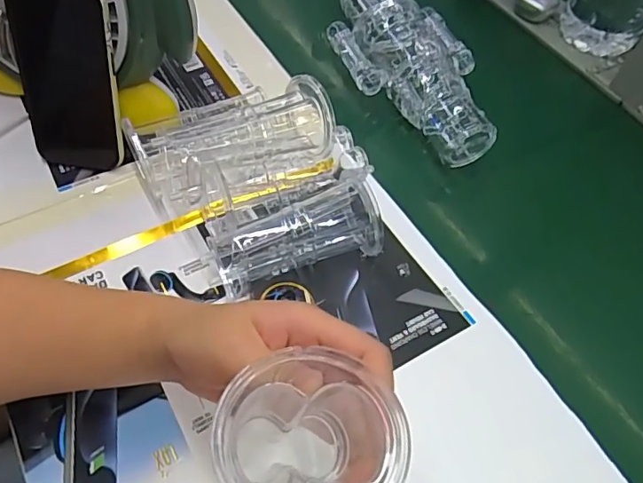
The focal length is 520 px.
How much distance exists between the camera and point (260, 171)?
0.427 meters

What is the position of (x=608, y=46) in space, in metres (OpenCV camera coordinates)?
(0.328, -0.224, 0.628)

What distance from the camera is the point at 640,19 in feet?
1.847

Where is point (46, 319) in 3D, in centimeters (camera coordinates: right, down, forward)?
(-15.8, 4.5, 28.9)

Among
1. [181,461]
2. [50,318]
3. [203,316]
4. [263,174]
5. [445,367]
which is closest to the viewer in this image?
[203,316]

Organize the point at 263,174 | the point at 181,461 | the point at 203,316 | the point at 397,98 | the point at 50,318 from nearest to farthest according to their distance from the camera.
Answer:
1. the point at 203,316
2. the point at 50,318
3. the point at 181,461
4. the point at 263,174
5. the point at 397,98

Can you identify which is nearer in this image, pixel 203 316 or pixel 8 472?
pixel 203 316

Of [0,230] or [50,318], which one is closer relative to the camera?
[50,318]

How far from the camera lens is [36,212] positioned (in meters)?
0.425

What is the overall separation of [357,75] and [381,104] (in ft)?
0.148

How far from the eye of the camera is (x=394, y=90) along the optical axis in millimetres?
511

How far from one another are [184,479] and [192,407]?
0.147 feet

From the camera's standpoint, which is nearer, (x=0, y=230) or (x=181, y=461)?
(x=181, y=461)

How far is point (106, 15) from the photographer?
1.243ft

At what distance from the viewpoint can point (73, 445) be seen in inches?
12.98

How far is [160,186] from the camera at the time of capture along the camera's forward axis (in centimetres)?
42.1

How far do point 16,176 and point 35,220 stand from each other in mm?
52

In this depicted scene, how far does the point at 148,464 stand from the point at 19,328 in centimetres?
11.8

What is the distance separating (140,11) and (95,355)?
28.1cm

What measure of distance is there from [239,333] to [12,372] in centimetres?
15.2

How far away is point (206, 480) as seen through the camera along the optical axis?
32.4cm

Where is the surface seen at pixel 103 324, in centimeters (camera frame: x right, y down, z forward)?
(-12.0, 4.6, 28.0)

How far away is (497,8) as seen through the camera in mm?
678
